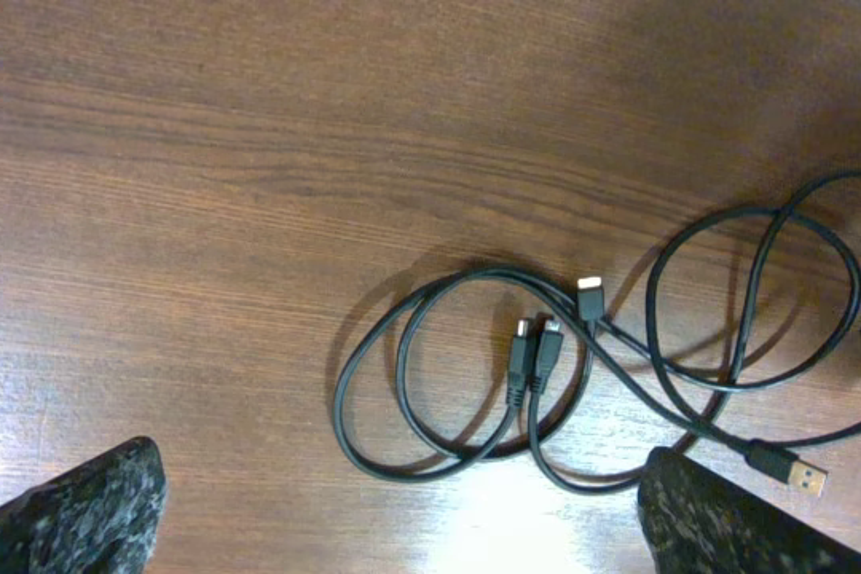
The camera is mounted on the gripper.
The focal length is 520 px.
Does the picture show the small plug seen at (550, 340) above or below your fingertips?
Above.
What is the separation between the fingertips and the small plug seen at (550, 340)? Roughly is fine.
About 22 cm.
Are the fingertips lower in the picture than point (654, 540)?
No.
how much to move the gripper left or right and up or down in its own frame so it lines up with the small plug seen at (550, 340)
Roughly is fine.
8 cm to the right and 9 cm down.
